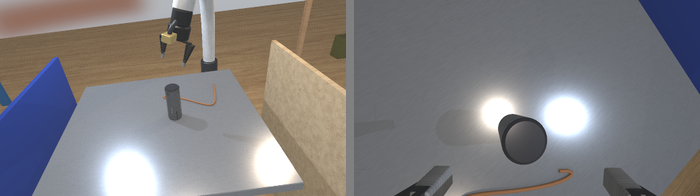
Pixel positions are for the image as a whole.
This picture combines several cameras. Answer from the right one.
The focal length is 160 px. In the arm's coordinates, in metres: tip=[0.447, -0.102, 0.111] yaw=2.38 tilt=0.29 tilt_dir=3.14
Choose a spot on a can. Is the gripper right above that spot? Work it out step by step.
Can: pixel (522, 139)
Where the gripper would land: (508, 138)
Gap right in the picture ≈ 0.015 m
Gap up in the picture ≈ -0.001 m
Picture right, in the arm's axes = (cos(yaw), sin(yaw)) = (cos(2.38), sin(2.38)) = (-0.724, 0.690)
Picture up, in the arm's axes = (-sin(yaw), cos(yaw)) = (-0.690, -0.724)
Move = gap right · picture right + gap up · picture up = 0.015 · (-0.724, 0.690) + (-0.001) · (-0.690, -0.724) = (-0.010, 0.011) m
New position = tip + move = (0.447, -0.102) + (-0.010, 0.011) = (0.437, -0.091) m
Length of the move = √((-0.010)² + 0.011²) = 0.015 m
Lined up (within 0.02 m)? 0.015 < 0.02, so yes
